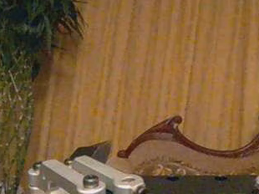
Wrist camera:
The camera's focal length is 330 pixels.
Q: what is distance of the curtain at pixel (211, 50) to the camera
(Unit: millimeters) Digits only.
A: 2554
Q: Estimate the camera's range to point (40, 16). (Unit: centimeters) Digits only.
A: 202.1
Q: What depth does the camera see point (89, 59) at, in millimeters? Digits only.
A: 2688
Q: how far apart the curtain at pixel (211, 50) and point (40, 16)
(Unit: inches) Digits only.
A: 51.4
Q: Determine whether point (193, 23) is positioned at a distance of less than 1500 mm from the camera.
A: no
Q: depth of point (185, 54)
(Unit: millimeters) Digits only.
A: 2580
